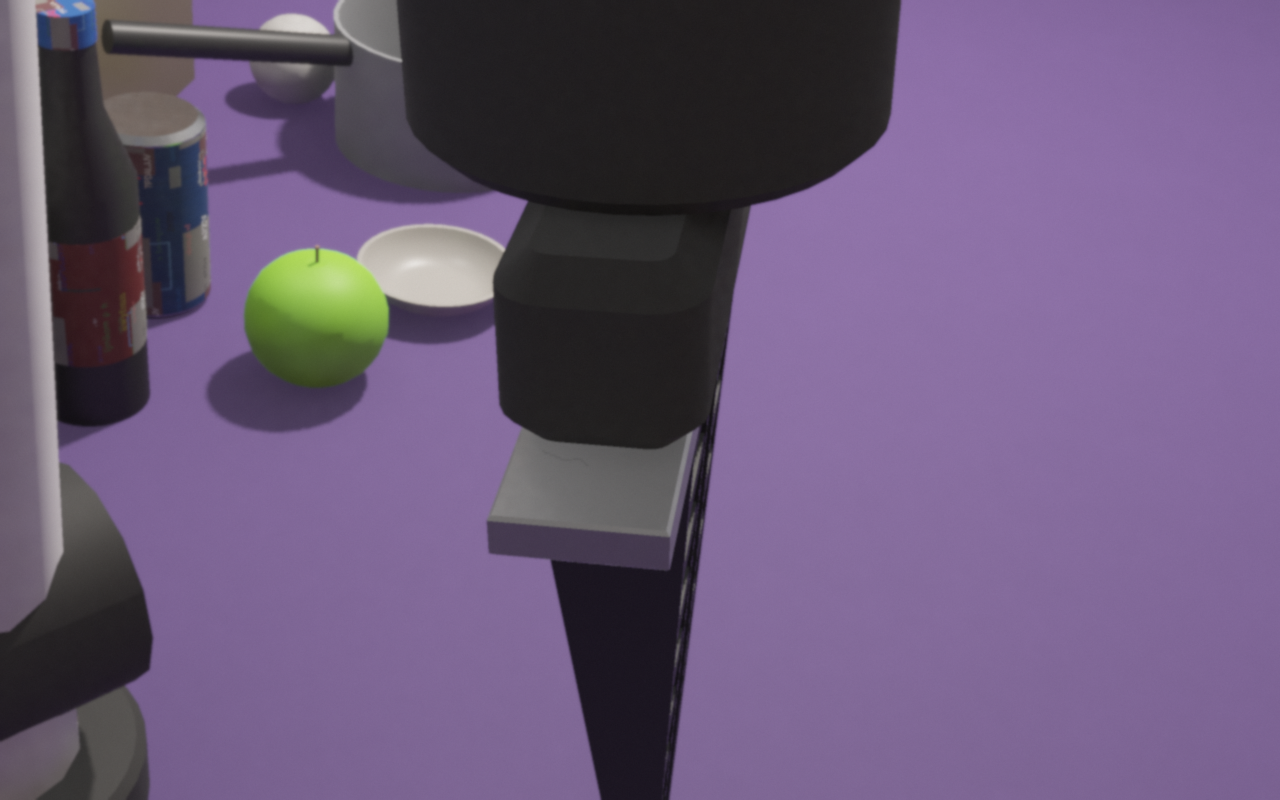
What's the camera's distance to pixel (325, 243)? Answer in inches. Answer in JSON. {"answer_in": 42.1}
From the viewpoint of this shot, is the bottle at (89, 229) under 75 inches away? Answer in JSON. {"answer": true}
Range to pixel (639, 316)? Answer in inches. Answer in JSON. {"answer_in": 7.5}
